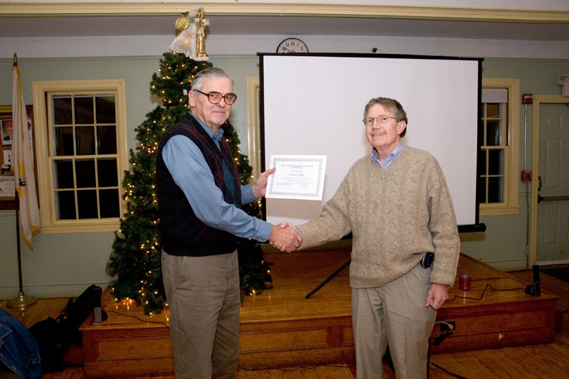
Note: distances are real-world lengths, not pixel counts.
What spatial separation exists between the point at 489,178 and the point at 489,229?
66 cm

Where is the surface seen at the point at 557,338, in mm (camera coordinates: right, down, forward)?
(2199, 1195, 2996)

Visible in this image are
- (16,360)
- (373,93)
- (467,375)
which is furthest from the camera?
(373,93)

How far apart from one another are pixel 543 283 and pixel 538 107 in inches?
85.0

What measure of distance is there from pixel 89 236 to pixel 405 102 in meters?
3.64

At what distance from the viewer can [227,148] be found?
79.3 inches

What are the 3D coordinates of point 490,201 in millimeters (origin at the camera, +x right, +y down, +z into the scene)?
(2672, 157, 4836)

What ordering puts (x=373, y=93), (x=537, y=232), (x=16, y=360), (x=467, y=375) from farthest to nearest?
(x=537, y=232) > (x=373, y=93) > (x=467, y=375) > (x=16, y=360)

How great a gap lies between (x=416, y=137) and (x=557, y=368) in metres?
1.93

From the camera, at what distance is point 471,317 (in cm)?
281

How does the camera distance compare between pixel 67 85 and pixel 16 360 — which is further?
pixel 67 85

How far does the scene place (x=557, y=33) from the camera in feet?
14.4

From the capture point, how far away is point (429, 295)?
1.69 metres

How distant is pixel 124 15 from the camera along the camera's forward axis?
3.50 metres

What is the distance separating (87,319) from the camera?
2.64m

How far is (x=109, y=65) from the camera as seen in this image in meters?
4.14

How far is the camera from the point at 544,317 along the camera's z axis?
292 centimetres

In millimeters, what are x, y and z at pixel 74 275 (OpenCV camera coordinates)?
(-2393, 980, 4242)

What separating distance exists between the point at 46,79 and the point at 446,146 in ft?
13.7

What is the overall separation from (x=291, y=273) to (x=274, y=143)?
142 centimetres

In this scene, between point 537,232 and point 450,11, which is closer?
point 450,11

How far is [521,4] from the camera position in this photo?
12.6 ft
